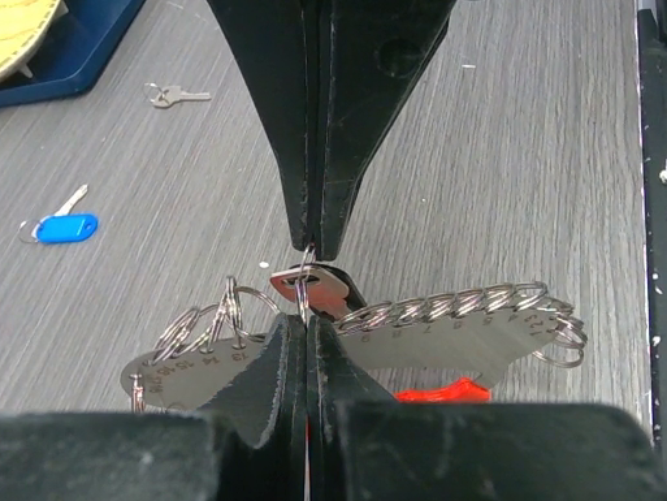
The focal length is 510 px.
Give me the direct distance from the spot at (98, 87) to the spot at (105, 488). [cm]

48.5 centimeters.

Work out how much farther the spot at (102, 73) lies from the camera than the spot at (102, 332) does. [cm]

16.4 centimeters.

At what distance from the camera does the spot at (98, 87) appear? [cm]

44.5 centimeters.

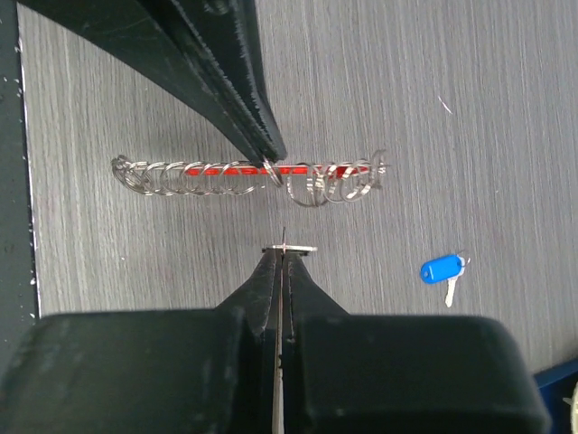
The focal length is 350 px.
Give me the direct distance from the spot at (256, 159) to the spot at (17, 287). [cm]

21.2 centimeters.

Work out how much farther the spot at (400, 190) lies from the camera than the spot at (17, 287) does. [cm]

9.9 centimeters.

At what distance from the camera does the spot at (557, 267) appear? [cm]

40.9 centimeters.

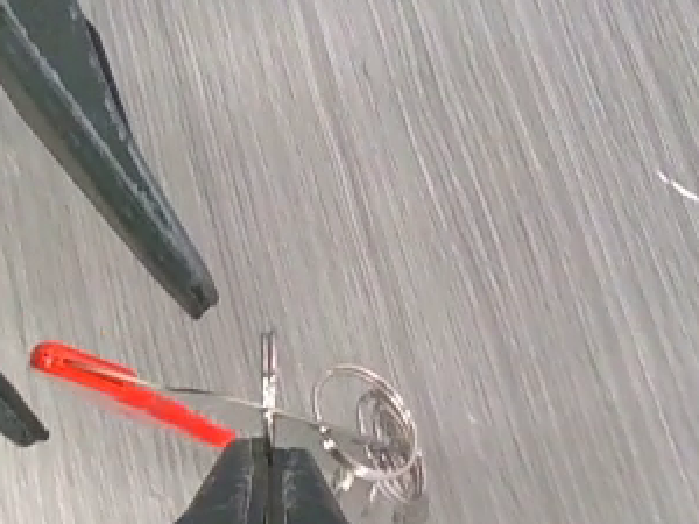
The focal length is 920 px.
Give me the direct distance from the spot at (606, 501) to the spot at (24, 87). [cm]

29.9 centimeters.

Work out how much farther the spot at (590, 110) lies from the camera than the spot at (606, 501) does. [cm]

5.9 centimeters.

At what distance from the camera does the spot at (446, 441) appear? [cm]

37.7 centimeters.

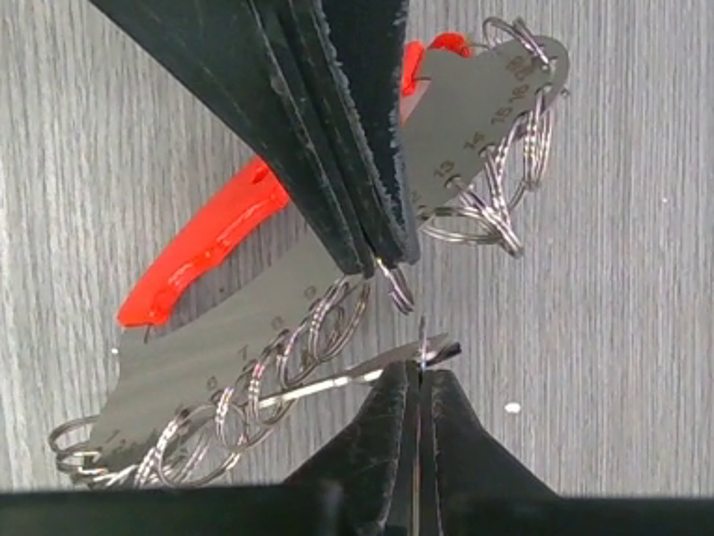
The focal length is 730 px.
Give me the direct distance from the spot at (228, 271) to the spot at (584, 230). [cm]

12.4 centimeters.

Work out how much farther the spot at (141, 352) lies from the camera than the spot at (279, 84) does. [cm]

10.8 centimeters.

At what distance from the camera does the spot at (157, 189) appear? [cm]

22.8 centimeters.

